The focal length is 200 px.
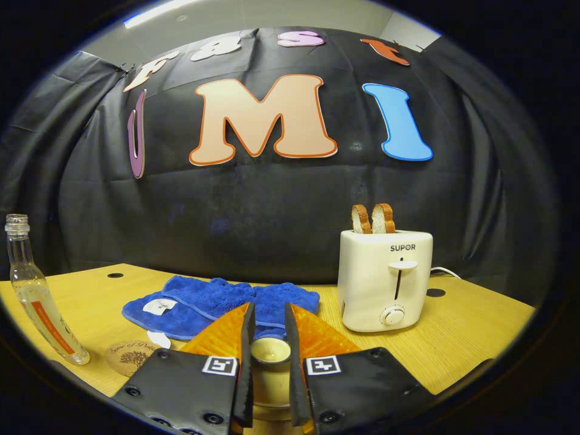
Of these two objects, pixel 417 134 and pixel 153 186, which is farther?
pixel 153 186

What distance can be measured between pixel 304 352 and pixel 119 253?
821 mm

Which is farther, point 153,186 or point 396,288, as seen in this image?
point 153,186

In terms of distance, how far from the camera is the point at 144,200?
0.481m

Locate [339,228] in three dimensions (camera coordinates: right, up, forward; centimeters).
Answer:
(12.2, -2.9, 45.6)

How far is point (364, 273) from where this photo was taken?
234 mm

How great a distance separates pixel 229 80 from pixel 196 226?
0.518m

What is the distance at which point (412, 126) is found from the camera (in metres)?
0.409

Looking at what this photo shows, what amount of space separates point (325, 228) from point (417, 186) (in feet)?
0.924

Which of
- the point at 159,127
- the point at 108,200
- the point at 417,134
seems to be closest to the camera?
the point at 417,134

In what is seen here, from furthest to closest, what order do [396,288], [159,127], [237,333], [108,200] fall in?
1. [108,200]
2. [159,127]
3. [396,288]
4. [237,333]

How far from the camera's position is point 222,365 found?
2.13 inches

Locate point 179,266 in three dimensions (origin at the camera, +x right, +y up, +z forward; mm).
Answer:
(-341, -173, 506)

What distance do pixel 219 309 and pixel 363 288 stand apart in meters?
0.231

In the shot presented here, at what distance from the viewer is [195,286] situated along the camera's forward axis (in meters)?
0.365

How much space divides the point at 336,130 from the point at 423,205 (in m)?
0.313

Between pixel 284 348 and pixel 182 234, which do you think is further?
pixel 182 234

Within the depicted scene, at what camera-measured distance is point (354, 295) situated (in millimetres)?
240

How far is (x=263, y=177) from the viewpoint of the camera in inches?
17.84

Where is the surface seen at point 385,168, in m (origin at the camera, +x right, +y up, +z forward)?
(0.245, 0.141, 0.432)

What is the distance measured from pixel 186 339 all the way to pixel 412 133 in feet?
2.334

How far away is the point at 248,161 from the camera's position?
0.447 meters

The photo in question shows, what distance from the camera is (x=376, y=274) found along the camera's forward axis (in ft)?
0.736
